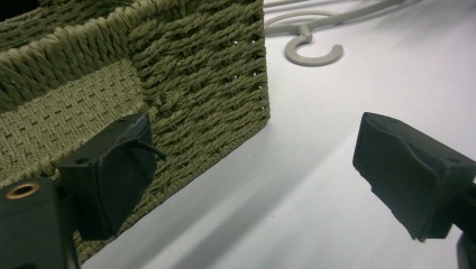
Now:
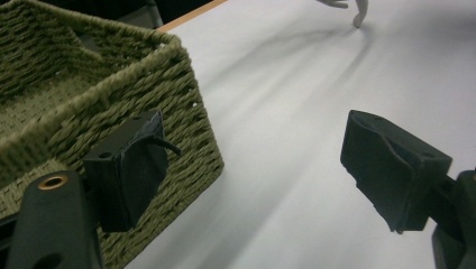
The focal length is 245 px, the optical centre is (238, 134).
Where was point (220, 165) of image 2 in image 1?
[267, 115]
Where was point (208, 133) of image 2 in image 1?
[262, 76]
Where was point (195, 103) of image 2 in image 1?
[257, 38]
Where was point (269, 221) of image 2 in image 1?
[317, 172]
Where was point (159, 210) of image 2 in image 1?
[206, 147]
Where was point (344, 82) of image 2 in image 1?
[398, 52]
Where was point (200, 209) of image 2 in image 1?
[244, 155]
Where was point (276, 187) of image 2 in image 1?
[324, 142]
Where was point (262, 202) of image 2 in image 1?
[309, 154]
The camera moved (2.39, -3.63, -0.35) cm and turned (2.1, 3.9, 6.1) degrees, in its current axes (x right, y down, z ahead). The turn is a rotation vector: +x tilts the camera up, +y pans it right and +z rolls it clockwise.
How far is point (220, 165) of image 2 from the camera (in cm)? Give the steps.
Match in image 1: (267, 115)
Lens distortion: small
Without the rotation = (267, 115) rotated by (-2.1, -3.9, -6.1) degrees = (248, 122)
Shift in y = 122 - 165 = -43 px
Pixels from centre = 122 - 134 = -12 px
Depth = (focal length * move down - pixels from centre * move ahead) / shift = (245 * (-3.63) - (-12) * (-0.35)) / (-43) = (-889.35 - 4.2) / (-43) = -893.55 / (-43) = 20.8 cm
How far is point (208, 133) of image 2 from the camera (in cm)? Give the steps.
Match in image 1: (262, 76)
Lens distortion: small
Without the rotation = (262, 76) rotated by (-2.1, -3.9, -6.1) degrees = (239, 84)
Shift in y = 84 - 133 = -49 px
Pixels from centre = 84 - 134 = -50 px
Depth = (focal length * move down - pixels from centre * move ahead) / shift = (245 * (-3.63) - (-50) * (-0.35)) / (-49) = (-889.35 - 17.5) / (-49) = -906.85 / (-49) = 18.5 cm
